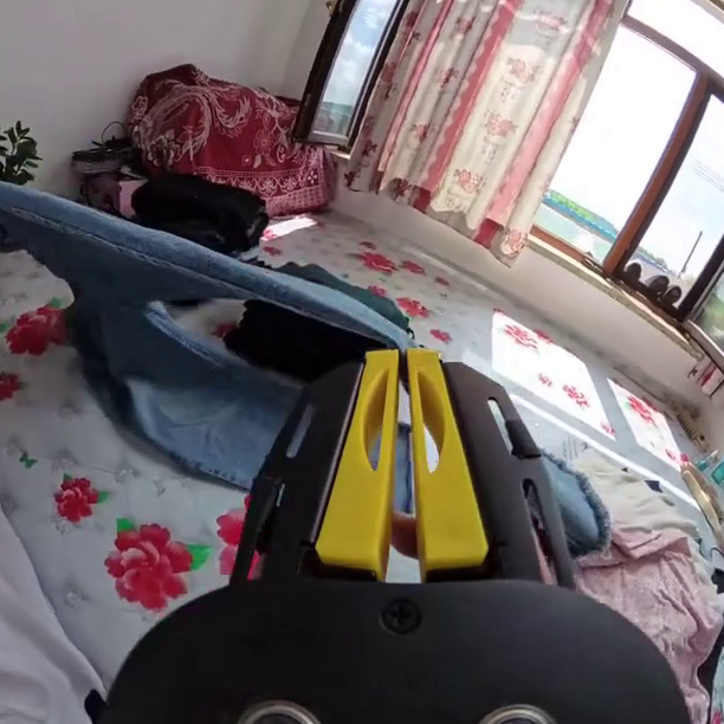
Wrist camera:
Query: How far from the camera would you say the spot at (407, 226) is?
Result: The camera is 1.992 m from the spot at (407, 226).
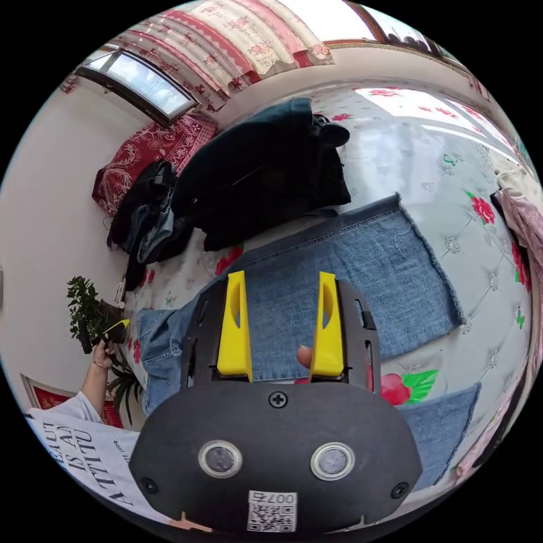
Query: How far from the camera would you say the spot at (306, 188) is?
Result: The camera is 0.284 m from the spot at (306, 188).
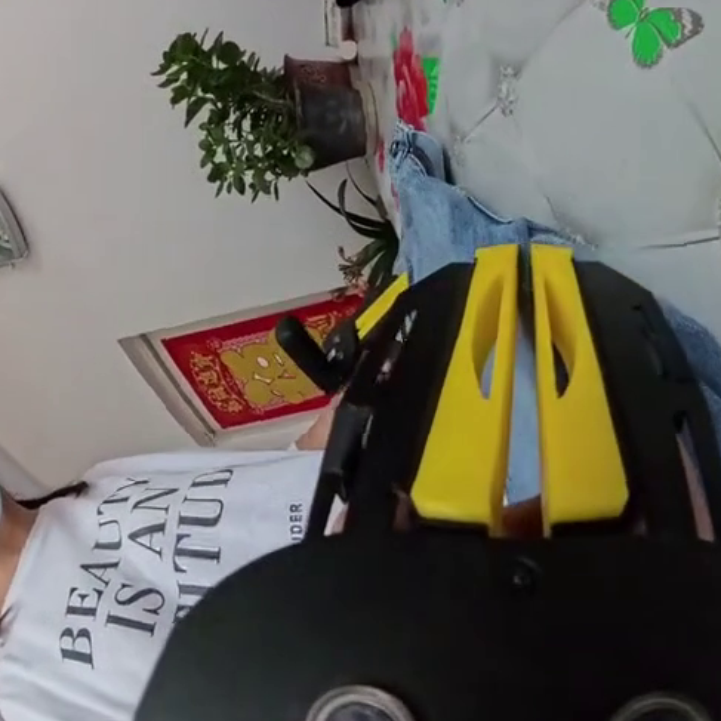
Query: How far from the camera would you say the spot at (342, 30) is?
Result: The camera is 0.982 m from the spot at (342, 30).
